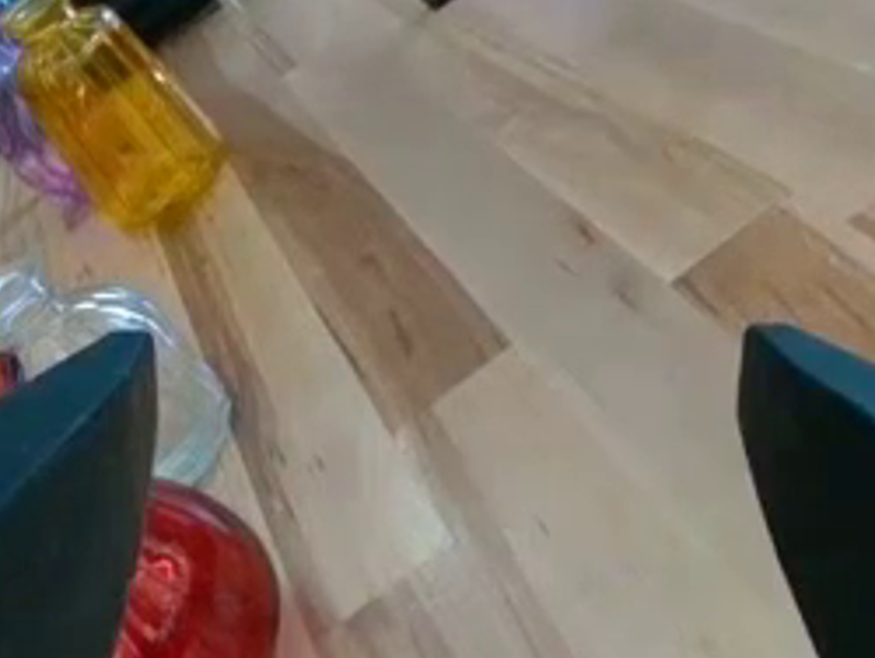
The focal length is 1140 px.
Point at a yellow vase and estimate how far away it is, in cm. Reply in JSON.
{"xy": [127, 127], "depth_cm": 50.5}
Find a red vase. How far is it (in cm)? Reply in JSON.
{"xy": [197, 635], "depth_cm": 26.6}
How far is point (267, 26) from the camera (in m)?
0.651
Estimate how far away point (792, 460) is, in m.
0.095
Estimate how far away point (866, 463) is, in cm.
8.4
